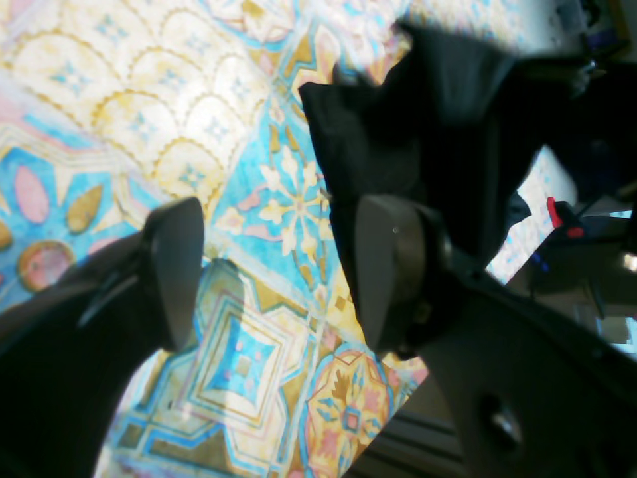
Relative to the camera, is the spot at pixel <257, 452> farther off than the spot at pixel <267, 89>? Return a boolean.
false

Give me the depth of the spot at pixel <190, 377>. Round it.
Seen from the camera, the spot at pixel <190, 377> lies at a depth of 15 cm.

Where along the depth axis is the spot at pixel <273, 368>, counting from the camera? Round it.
The depth of the spot at pixel <273, 368> is 18 cm.

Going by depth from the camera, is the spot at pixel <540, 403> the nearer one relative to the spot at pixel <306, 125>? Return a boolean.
true

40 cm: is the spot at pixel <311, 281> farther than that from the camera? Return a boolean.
false

